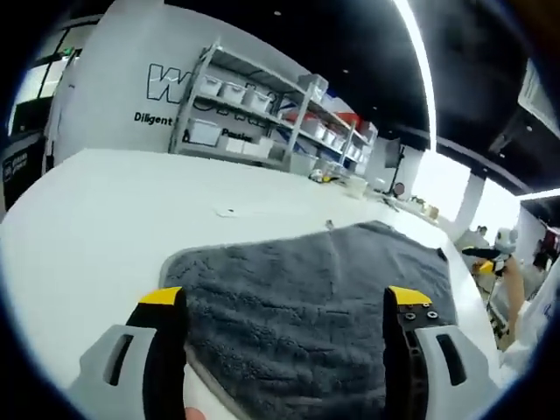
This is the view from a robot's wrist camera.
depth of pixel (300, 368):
10.2 cm
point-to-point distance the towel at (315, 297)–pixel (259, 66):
235.4 cm
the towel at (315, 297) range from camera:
18.5 cm
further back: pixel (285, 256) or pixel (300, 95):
Pixel (300, 95)
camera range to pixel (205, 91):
158.0 cm
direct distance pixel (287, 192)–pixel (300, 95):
246.3 cm
